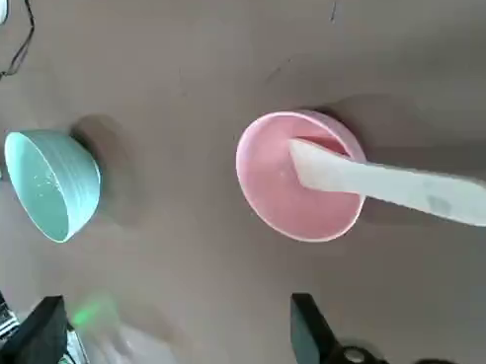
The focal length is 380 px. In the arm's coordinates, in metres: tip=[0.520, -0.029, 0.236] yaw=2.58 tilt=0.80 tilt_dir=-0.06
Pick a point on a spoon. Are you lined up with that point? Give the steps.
Spoon: at (409, 191)
Spot straight below the gripper: (390, 128)
Error right in the picture ≈ 0.042 m
Error up in the picture ≈ -0.005 m
Picture right, in the arm's axes = (cos(yaw), sin(yaw)) = (cos(2.58), sin(2.58)) = (-0.846, 0.533)
Picture up, in the arm's axes = (-sin(yaw), cos(yaw)) = (-0.533, -0.846)
Move = error right × picture right + error up × picture up = 0.042 × (-0.846, 0.533) + (-0.005) × (-0.533, -0.846) = (-0.033, 0.027) m
Goal = tip + move = (0.520, -0.029) + (-0.033, 0.027) = (0.487, -0.002) m
Length of the move = √((-0.033)² + 0.027²) = 0.043 m
Lined up (within 0.02 m)? 0.043 ≥ 0.02, so no
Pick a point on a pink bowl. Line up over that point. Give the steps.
Pink bowl: at (275, 182)
Spot straight below the gripper: (390, 128)
Error right in the picture ≈ -0.086 m
Error up in the picture ≈ -0.070 m
Picture right, in the arm's axes = (cos(yaw), sin(yaw)) = (cos(2.58), sin(2.58)) = (-0.846, 0.533)
Picture up, in the arm's axes = (-sin(yaw), cos(yaw)) = (-0.533, -0.846)
Move = error right × picture right + error up × picture up = -0.086 × (-0.846, 0.533) + (-0.070) × (-0.533, -0.846) = (0.110, 0.013) m
Goal = tip + move = (0.520, -0.029) + (0.110, 0.013) = (0.630, -0.016) m
Length of the move = √(0.110² + 0.013²) = 0.111 m
Lined up before the move (within 0.02 m)? 0.111 ≥ 0.02, so no
